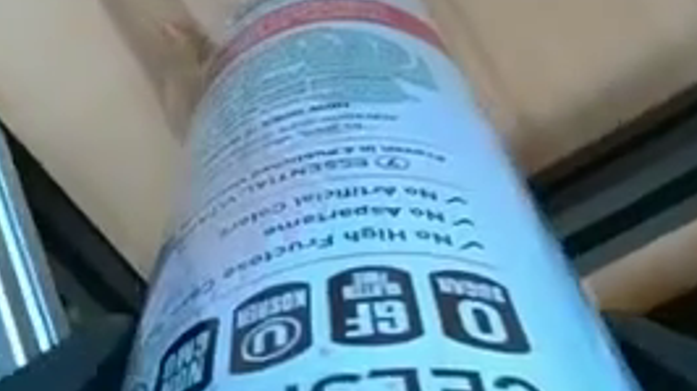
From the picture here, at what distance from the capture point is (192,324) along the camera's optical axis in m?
0.082

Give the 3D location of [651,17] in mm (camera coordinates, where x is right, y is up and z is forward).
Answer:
(67, 40, 194)

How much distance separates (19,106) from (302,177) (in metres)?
0.125

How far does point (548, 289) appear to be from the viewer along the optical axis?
86 millimetres

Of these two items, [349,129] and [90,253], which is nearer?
[349,129]

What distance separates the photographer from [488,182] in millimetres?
101

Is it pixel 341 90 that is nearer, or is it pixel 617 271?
pixel 341 90

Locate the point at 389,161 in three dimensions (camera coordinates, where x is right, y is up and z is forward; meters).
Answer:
(0.004, 0.004, 0.098)

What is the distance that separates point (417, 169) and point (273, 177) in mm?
16

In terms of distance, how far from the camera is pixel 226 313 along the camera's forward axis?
7.9 centimetres

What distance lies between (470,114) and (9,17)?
0.381 ft

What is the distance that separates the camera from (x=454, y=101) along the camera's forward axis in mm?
122

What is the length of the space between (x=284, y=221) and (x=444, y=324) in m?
0.023

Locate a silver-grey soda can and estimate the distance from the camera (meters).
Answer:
(347, 274), 0.079 meters

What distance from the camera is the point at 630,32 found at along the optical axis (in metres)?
0.196

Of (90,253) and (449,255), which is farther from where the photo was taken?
(90,253)

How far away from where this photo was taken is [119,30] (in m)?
0.190

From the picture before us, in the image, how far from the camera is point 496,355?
0.072 m
